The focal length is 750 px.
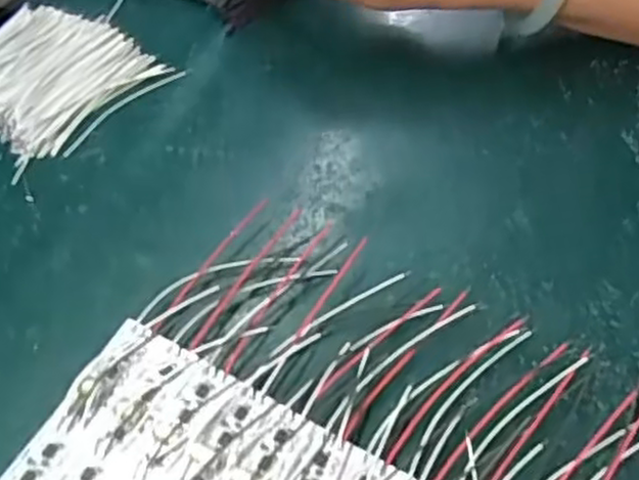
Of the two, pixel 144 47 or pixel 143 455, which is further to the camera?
pixel 144 47

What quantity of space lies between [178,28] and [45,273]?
168mm

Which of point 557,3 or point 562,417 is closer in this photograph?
point 562,417

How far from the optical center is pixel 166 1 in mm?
443

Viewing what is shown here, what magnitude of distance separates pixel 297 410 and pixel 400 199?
11.6 centimetres

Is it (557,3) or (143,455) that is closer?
(143,455)

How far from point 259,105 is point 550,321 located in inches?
7.47

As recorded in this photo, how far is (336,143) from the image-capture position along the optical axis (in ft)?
1.270

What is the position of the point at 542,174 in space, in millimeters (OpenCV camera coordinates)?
(112, -33, 371)

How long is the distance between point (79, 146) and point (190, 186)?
0.205ft

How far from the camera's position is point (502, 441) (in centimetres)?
29.1

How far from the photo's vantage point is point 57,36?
1.365 feet

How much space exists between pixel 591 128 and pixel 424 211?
10.7 cm

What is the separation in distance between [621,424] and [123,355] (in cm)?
20.0

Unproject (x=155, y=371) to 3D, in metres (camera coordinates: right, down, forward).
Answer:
(-0.064, 0.051, 0.306)

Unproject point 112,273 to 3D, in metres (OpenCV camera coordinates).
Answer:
(-0.090, 0.014, 0.337)

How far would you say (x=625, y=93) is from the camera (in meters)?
0.400

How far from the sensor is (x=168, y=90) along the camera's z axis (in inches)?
15.81

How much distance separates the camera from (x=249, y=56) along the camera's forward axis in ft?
1.390

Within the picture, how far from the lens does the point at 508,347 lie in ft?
1.024

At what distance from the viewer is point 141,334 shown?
0.315 metres
